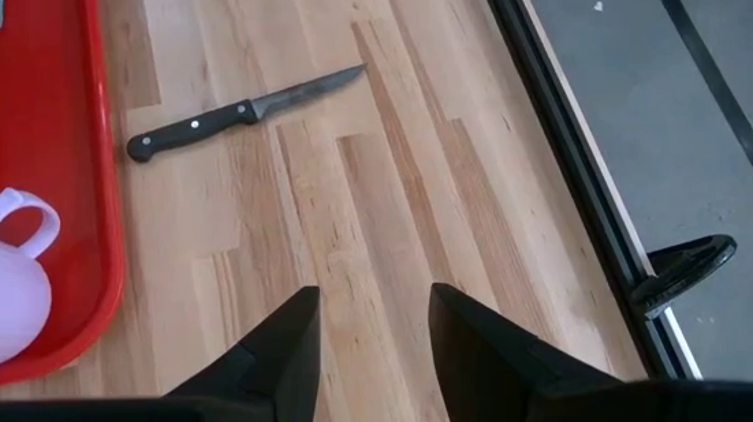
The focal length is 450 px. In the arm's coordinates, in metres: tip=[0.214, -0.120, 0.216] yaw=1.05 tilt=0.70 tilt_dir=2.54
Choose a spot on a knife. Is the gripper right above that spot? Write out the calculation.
Knife: pixel (248, 111)
Spot straight below the gripper: (323, 357)
Offset right in the picture ≈ -0.065 m
Offset up in the picture ≈ 0.192 m
Picture right, in the arm's axes = (cos(yaw), sin(yaw)) = (cos(1.05), sin(1.05)) = (0.498, 0.867)
Picture up, in the arm's axes = (-sin(yaw), cos(yaw)) = (-0.867, 0.498)
Move = offset right · picture right + offset up · picture up = -0.065 · (0.498, 0.867) + 0.192 · (-0.867, 0.498) = (-0.199, 0.039) m
Target = tip + move = (0.214, -0.120) + (-0.199, 0.039) = (0.015, -0.081) m
Distance to move = √((-0.199)² + 0.039²) = 0.203 m
Lined up (within 0.02 m)? 0.203 ≥ 0.02, so no
